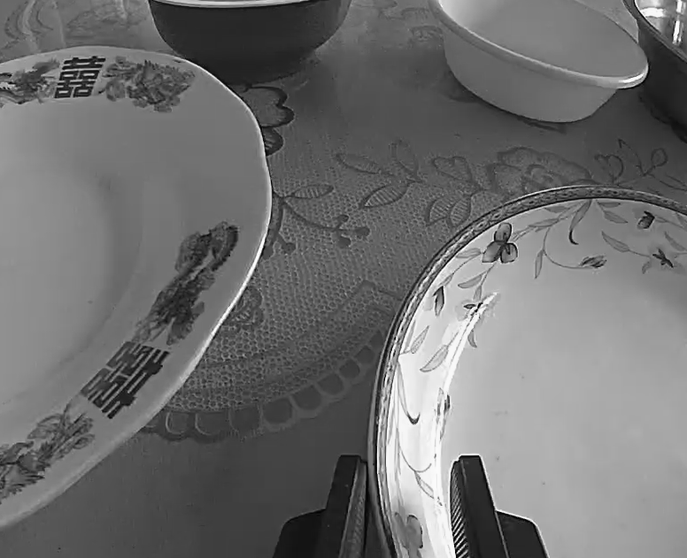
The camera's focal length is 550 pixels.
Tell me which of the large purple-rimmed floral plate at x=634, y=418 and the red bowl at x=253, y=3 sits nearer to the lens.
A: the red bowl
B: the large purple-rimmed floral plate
B

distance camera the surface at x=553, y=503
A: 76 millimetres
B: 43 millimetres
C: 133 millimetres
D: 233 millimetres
C

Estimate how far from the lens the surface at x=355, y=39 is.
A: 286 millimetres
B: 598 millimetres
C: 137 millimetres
A

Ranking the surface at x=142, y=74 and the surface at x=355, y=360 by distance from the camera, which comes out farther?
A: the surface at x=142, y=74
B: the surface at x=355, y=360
A

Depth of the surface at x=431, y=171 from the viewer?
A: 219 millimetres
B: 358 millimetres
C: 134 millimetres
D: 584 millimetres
A

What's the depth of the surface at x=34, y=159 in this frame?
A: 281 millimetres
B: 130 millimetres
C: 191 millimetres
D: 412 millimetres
C

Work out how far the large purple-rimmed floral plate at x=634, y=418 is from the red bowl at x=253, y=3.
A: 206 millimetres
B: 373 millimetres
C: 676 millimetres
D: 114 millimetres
A

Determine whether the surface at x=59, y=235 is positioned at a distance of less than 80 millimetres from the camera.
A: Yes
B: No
B

